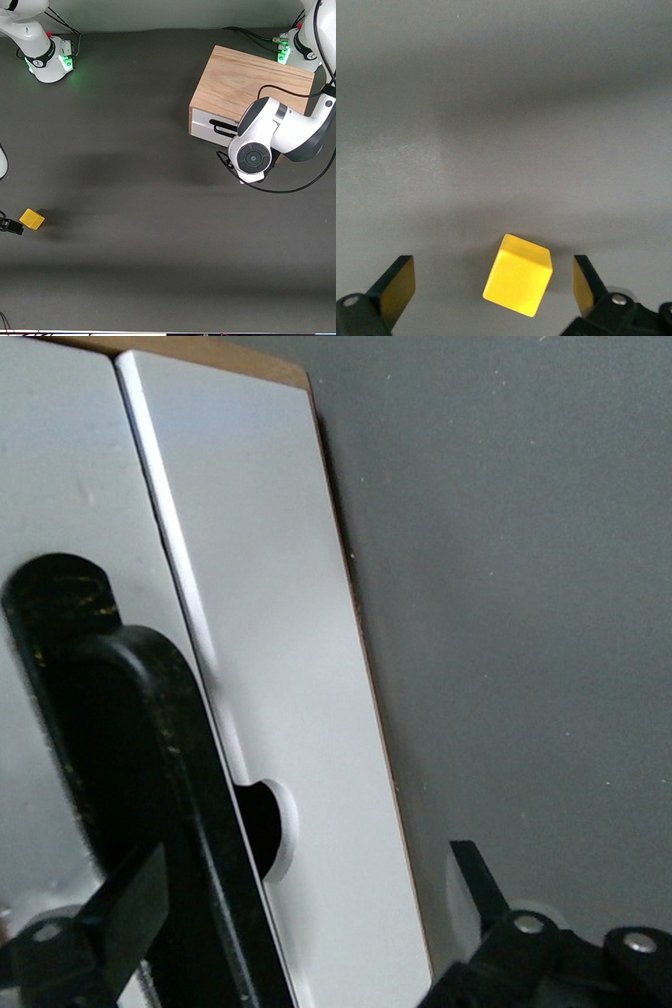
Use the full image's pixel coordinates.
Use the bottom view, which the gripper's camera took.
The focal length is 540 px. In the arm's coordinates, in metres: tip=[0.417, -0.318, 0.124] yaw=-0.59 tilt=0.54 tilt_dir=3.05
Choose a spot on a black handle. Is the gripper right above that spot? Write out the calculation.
Black handle: at (156, 755)
Going straight down, the gripper lands at: (308, 882)
Error right in the picture ≈ -0.020 m
Error up in the picture ≈ 0.054 m
Picture right, in the arm's axes = (cos(yaw), sin(yaw)) = (cos(-0.59), sin(-0.59)) = (0.831, -0.556)
Picture up, in the arm's axes = (-sin(yaw), cos(yaw)) = (0.556, 0.831)
Move = error right × picture right + error up × picture up = -0.020 × (0.831, -0.556) + 0.054 × (0.556, 0.831) = (0.013, 0.056) m
Goal = tip + move = (0.417, -0.318) + (0.013, 0.056) = (0.430, -0.262) m
Distance to move = √(0.013² + 0.056²) = 0.057 m
Lined up (within 0.02 m)? 0.057 ≥ 0.02, so no
